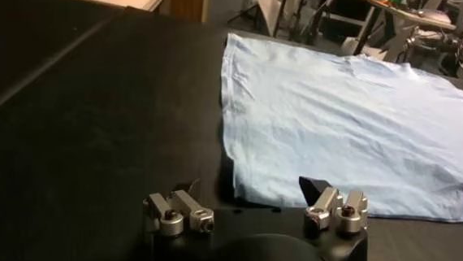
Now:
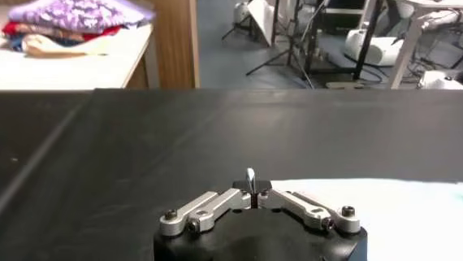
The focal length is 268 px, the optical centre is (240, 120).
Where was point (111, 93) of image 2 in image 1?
[139, 13]
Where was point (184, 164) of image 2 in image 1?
[190, 56]
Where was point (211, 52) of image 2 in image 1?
hidden
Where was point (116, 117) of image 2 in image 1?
[143, 24]
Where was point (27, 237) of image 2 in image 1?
[89, 62]
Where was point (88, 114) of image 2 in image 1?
[123, 18]
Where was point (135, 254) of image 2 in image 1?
[156, 82]
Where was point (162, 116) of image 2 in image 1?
[177, 31]
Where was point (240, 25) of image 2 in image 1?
[247, 13]
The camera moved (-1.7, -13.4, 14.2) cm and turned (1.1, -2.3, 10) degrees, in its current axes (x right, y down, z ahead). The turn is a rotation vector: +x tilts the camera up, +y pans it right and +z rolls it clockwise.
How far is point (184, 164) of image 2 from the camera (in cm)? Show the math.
In image 1: (190, 56)
Lens distortion: small
Without the rotation = (190, 56) rotated by (-1.1, 2.3, -10) degrees = (191, 70)
Shift in y = 70 - 164 = -94 px
Pixels from centre = 70 - 120 = -50 px
Depth = (focal length * move down - pixels from centre * move ahead) / shift = (268 * (-13.4) - (-50) * 14.2) / (-94) = (-3591.2 - (-710)) / (-94) = -2881.2 / (-94) = 30.7 cm
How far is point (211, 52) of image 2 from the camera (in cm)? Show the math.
In image 1: hidden, so can't triangulate
Depth by eye ~ 278.5 cm
